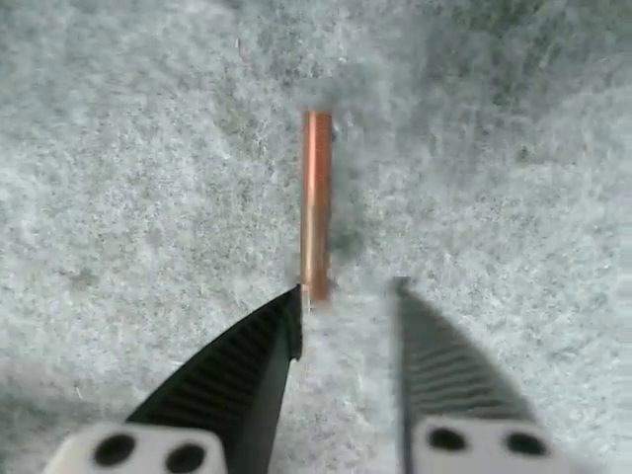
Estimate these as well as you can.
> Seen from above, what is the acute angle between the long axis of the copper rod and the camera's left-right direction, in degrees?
89
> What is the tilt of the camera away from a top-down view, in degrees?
29
